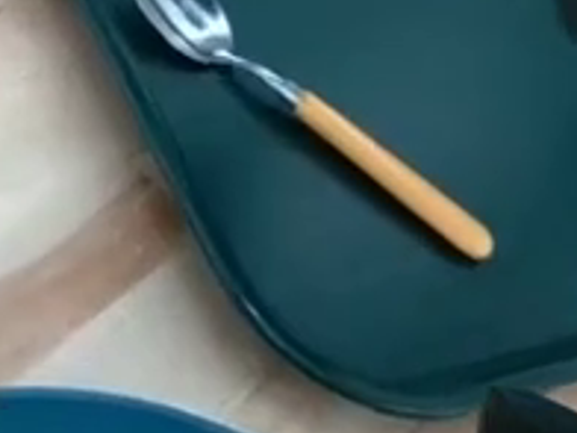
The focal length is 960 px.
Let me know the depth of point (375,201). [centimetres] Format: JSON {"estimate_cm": 40.2}
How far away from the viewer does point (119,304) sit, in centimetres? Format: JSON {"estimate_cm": 30.8}
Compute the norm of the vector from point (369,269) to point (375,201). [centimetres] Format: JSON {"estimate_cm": 3.8}
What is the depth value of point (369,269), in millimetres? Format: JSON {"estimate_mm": 374}
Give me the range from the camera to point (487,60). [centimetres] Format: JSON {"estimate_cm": 51.6}
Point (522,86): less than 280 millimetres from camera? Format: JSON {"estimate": false}
